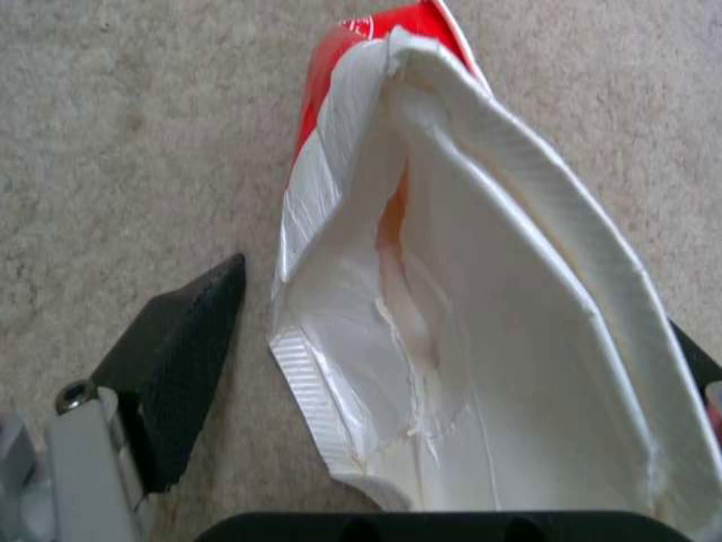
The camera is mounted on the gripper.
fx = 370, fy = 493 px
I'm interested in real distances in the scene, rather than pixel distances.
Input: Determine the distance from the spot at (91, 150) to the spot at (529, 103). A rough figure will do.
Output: 7 in
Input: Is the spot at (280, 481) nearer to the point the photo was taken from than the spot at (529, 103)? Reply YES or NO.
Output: YES
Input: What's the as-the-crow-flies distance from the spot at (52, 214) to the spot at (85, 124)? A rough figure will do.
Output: 1 in
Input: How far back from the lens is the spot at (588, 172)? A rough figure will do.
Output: 7 in
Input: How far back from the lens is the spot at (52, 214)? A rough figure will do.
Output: 4 in
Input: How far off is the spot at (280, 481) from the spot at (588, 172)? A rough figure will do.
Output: 7 in
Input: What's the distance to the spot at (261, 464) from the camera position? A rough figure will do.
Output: 5 in
